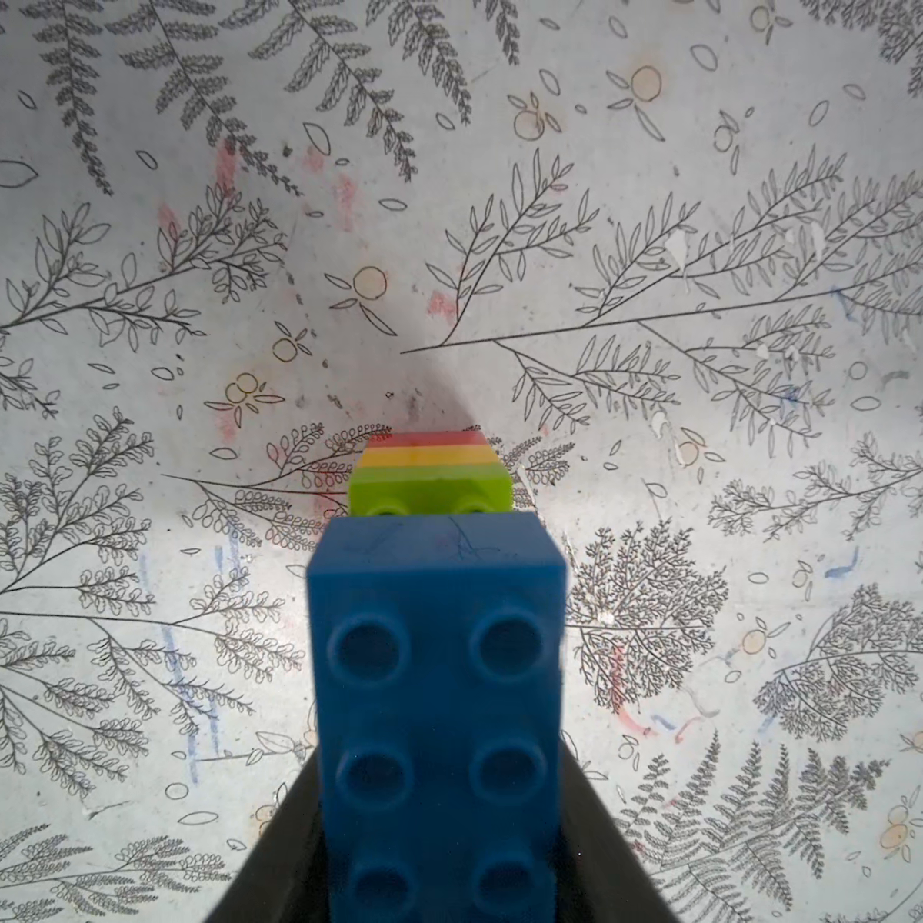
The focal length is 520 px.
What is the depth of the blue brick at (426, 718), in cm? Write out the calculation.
Actual span: about 3.0 cm
Opposite edges: (318, 718), (559, 718)
Span in pixels = 559 - 318 = 241 px
Distance = focal length * actual span / span in pixels = 520 * 3.0 / 241 = 6.5 cm
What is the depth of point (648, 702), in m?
0.18
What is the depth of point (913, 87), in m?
0.15
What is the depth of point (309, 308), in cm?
13.5
